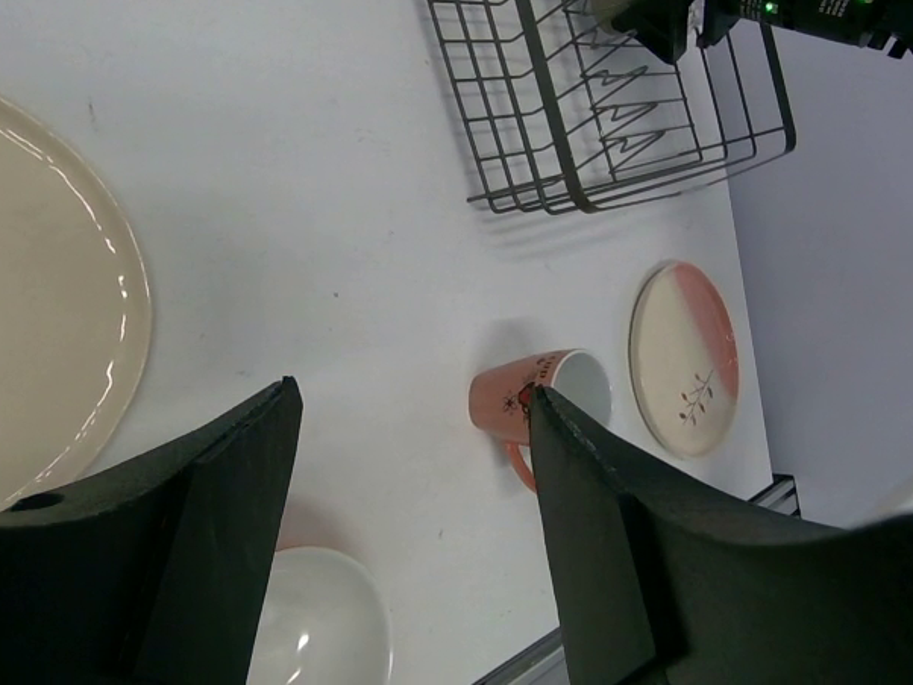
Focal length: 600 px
Someone directly behind the camera, looking where it looks, wants to face the cream plate at 52,317. Should they turn left or right?
left
Would pulling the cream plate at 52,317 to the left bring it closer to the centre of the photo?
no
